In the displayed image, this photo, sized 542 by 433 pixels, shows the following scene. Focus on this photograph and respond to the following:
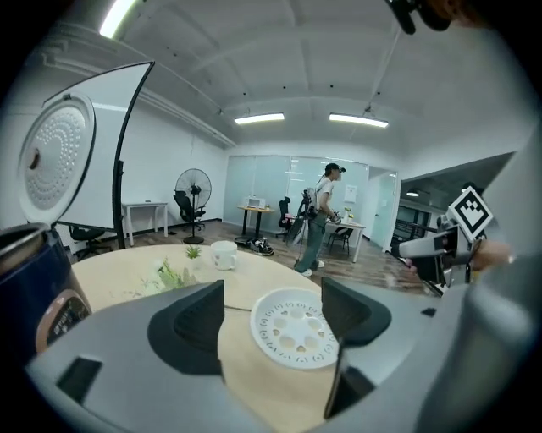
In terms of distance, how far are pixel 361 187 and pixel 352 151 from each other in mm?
1038

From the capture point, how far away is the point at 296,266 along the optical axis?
1.752 m

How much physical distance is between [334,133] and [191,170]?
3.806 m

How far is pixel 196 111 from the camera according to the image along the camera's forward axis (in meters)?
2.550

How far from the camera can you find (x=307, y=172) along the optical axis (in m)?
3.429

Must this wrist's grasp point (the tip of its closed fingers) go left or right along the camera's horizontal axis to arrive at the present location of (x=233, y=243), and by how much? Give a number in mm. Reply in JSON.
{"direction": "left", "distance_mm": 159}

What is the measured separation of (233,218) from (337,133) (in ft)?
13.977

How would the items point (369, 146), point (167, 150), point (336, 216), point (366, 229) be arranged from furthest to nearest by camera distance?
point (366, 229)
point (369, 146)
point (167, 150)
point (336, 216)

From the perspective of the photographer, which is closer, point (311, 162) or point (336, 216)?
point (336, 216)

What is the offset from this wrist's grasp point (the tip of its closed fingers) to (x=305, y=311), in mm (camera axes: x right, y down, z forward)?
(81, 189, 174)

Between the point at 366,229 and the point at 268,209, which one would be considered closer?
the point at 268,209

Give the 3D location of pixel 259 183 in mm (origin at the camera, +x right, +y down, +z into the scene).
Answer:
(-362, -1089, 3887)

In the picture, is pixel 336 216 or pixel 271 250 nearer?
pixel 336 216

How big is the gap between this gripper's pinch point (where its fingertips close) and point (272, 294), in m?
0.237

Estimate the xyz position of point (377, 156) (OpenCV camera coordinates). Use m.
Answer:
(2.985, -1.750, 2.779)

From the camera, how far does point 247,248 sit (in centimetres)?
243.5

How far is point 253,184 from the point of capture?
12.979 feet

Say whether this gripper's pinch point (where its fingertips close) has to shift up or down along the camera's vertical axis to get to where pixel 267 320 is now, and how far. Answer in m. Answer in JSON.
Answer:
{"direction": "down", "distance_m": 0.183}

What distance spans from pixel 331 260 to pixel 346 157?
279.1cm

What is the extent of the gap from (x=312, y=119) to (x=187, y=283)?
449.2 centimetres

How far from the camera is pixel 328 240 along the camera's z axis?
334.4 cm

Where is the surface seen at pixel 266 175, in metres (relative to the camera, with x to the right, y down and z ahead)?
(-0.148, -1.333, 3.798)

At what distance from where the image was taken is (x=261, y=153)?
148.88 inches

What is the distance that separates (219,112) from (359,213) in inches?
170.28

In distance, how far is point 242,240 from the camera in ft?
8.461

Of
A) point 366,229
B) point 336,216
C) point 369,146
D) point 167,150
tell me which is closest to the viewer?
point 336,216

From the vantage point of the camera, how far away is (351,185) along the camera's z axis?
3.115m
